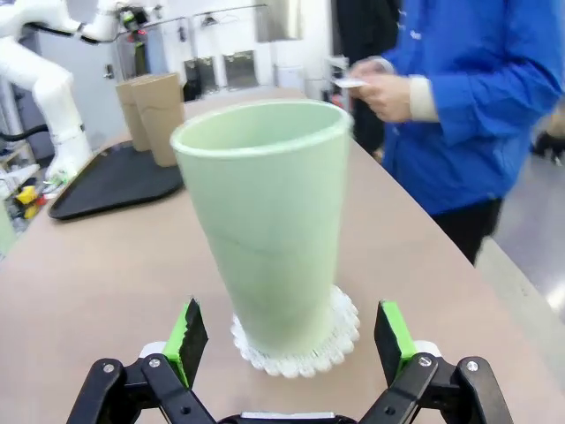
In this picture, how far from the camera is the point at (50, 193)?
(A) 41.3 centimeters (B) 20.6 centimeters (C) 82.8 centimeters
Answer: (C) 82.8 centimeters
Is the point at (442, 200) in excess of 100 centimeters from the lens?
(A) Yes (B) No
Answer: (B) No
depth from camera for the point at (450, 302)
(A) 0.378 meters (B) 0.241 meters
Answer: (B) 0.241 meters
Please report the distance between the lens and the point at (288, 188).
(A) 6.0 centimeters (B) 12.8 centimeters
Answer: (B) 12.8 centimeters
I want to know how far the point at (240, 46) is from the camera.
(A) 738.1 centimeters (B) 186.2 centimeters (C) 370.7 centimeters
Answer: (C) 370.7 centimeters
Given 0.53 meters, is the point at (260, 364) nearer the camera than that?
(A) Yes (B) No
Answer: (A) Yes
